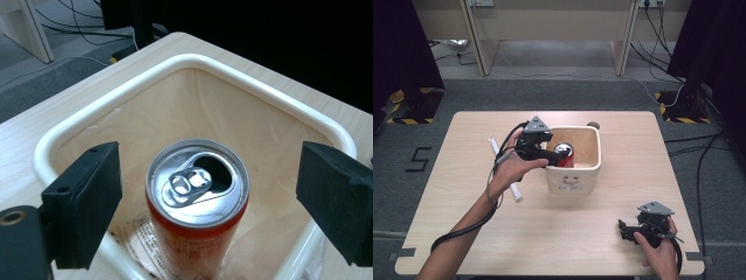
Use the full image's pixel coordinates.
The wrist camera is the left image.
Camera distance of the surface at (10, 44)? ~165.9 cm
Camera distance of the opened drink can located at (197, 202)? ~12.6 cm
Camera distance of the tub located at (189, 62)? ~21.6 cm
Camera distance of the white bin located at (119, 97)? ~18.8 cm
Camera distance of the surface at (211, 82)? ~22.1 cm
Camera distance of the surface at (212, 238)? ~12.4 cm
